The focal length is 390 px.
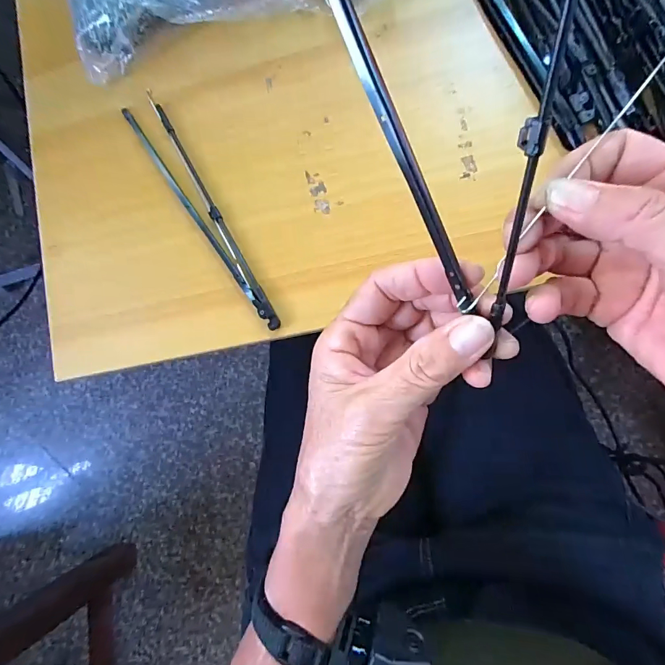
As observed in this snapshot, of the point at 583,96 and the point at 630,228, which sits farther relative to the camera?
the point at 583,96

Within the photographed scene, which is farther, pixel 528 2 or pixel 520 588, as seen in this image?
pixel 520 588

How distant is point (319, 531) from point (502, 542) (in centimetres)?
20.5

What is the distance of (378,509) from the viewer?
7.57 inches

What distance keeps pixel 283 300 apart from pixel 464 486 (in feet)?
0.771

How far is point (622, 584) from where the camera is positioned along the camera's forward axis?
0.989 ft

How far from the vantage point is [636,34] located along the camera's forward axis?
206 mm

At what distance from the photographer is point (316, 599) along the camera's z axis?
0.666 feet

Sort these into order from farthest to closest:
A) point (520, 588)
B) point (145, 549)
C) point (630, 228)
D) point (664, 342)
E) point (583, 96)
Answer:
point (145, 549) > point (520, 588) > point (583, 96) > point (664, 342) > point (630, 228)

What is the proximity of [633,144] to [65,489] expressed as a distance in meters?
1.064

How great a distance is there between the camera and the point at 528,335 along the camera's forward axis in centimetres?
35.0

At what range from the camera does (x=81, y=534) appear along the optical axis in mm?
828

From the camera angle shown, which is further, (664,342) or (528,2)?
(528,2)

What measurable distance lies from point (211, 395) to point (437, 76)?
706 mm

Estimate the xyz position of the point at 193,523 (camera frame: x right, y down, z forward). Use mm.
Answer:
(-281, 386, 784)

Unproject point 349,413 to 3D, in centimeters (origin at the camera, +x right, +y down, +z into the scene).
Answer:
(0.7, 3.5, 16.7)

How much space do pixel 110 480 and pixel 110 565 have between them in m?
0.155

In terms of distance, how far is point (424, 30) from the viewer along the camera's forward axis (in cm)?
24.0

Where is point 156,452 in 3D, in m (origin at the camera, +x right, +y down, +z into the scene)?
(-0.367, 0.250, 0.807)

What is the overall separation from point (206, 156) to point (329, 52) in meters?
0.103

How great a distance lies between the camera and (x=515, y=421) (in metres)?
0.345

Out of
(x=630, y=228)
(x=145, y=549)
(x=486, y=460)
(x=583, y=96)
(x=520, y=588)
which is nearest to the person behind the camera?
(x=630, y=228)

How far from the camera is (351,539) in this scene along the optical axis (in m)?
0.194
